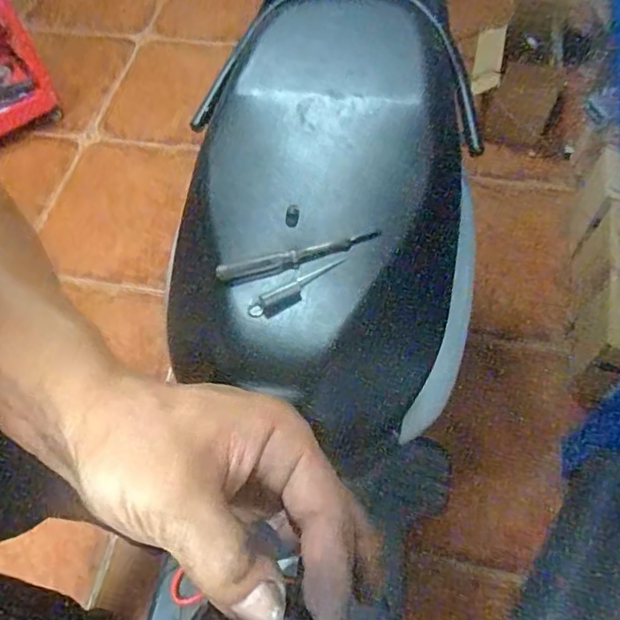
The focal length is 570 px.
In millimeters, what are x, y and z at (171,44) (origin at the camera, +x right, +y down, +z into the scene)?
(-431, -828, 1765)

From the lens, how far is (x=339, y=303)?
0.56m

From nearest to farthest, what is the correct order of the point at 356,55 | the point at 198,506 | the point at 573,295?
the point at 198,506
the point at 356,55
the point at 573,295

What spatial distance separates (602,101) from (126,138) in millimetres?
1257

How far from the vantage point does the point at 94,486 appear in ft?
0.62

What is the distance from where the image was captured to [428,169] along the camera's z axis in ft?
1.97

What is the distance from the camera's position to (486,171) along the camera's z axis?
1563 mm

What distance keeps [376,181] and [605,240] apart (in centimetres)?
85.3

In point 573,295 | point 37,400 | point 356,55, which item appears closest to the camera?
point 37,400

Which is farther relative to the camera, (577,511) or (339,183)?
(577,511)

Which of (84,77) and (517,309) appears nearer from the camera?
(517,309)

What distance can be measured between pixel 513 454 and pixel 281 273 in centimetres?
81.4

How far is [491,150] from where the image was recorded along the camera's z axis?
5.152 feet

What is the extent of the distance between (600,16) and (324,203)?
157.5 cm

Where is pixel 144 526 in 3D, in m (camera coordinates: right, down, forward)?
(-0.054, 0.071, 0.184)

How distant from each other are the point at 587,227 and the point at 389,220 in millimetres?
927

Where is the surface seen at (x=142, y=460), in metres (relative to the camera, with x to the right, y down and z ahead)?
(-0.056, 0.051, 0.190)

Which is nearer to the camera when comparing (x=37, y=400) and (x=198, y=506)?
(x=198, y=506)

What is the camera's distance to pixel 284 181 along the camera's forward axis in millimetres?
617

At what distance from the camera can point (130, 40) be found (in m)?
1.80

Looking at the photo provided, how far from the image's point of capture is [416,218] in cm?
58.1

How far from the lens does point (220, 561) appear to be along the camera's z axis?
17.8 cm

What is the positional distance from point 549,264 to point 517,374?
0.999ft
